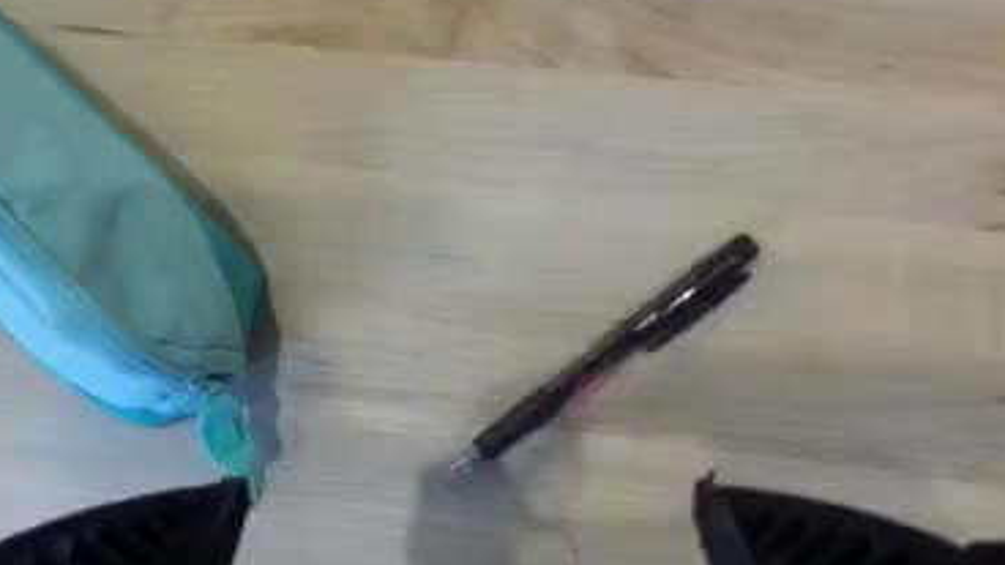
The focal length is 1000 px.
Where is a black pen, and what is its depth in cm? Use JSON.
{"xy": [719, 274], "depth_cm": 36.5}
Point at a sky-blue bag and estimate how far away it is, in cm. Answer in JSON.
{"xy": [107, 274], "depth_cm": 32.5}
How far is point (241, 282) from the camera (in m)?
0.378
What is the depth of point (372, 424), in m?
0.391
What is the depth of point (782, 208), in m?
0.373
